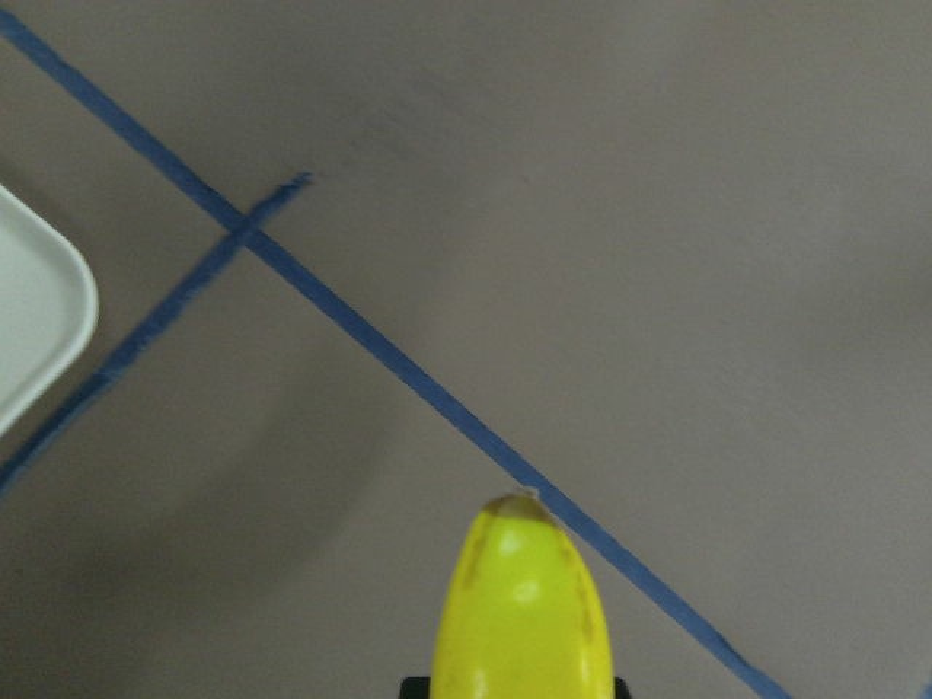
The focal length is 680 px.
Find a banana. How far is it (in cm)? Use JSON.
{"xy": [522, 634], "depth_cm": 12.9}
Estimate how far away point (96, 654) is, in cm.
27.1
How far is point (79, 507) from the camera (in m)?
0.276
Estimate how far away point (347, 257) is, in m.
0.308
